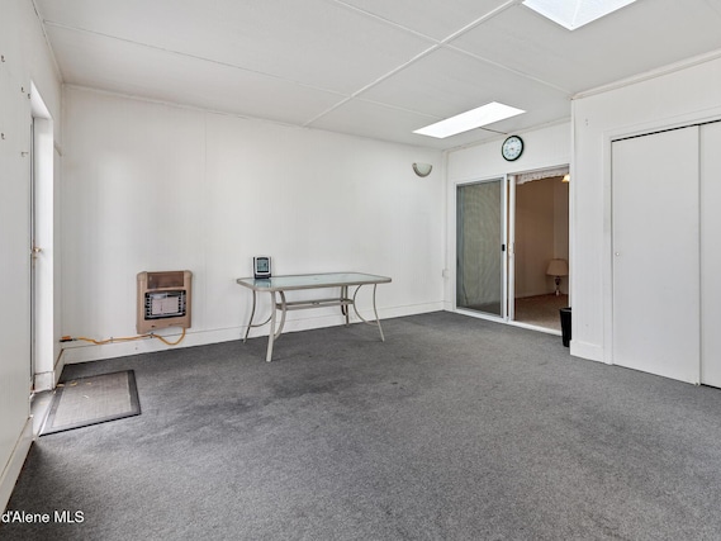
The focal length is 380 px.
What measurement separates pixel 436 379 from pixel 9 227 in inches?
115

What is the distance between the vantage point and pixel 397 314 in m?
5.76

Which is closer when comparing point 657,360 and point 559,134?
point 657,360

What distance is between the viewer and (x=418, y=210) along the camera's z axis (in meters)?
5.95

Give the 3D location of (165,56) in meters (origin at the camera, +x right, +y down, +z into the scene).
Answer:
(-1.52, -1.67, 2.96)

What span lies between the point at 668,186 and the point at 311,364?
11.4ft

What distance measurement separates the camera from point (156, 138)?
3.89 m

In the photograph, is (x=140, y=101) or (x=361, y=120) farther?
(x=361, y=120)

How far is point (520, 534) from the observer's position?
1493mm

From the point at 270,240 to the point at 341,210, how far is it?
110 centimetres

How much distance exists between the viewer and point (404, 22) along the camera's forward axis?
2502 millimetres

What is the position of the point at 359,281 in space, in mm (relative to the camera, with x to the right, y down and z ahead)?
(-15, 124, 4168)

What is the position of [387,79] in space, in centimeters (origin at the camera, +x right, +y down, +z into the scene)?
(24, -171, 340)

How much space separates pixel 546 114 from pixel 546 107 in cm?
27

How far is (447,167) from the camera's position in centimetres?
617

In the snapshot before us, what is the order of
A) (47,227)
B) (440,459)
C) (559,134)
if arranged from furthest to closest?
(559,134) → (47,227) → (440,459)

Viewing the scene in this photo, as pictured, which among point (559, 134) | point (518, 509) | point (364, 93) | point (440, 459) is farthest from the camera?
point (559, 134)

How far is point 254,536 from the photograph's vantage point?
148 centimetres

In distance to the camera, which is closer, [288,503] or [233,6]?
[288,503]

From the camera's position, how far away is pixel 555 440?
220 cm

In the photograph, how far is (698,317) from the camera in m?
3.09

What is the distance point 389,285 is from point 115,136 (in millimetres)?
3783

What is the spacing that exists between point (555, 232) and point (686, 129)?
5.13m
